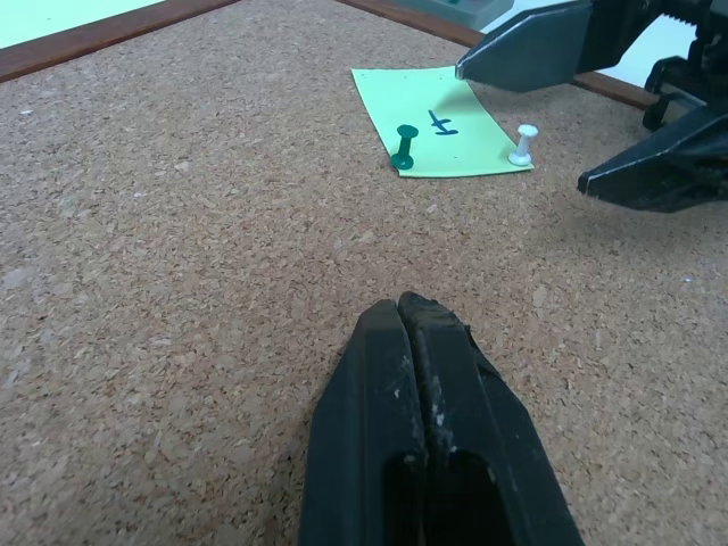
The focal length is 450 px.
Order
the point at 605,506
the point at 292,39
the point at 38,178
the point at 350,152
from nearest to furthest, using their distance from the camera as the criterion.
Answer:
the point at 605,506 → the point at 38,178 → the point at 350,152 → the point at 292,39

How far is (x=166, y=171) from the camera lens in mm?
133

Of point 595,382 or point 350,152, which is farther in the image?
point 350,152

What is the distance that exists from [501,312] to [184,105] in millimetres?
128

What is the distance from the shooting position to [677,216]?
152 millimetres

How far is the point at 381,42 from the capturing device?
0.22m

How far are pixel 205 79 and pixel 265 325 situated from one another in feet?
0.39

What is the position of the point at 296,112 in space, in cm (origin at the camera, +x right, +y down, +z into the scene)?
(-2.5, -6.0, 16.4)

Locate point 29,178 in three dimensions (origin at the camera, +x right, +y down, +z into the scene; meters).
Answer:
(-0.093, -0.027, 0.124)

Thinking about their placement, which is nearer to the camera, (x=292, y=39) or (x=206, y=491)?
(x=206, y=491)

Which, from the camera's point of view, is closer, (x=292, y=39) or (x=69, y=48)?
(x=69, y=48)

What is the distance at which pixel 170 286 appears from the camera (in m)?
0.11

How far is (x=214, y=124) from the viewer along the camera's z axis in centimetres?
15.2

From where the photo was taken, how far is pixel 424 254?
12.5 cm

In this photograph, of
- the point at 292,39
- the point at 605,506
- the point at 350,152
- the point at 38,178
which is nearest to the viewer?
the point at 605,506

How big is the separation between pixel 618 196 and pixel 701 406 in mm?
54

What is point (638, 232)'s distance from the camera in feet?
0.47

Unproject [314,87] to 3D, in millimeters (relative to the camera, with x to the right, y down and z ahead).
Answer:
(-20, -75, 179)

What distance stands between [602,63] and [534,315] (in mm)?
126

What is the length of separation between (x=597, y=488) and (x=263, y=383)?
2.77 inches

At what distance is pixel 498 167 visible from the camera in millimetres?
158

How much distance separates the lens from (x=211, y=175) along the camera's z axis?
135mm

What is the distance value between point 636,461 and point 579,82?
0.18m
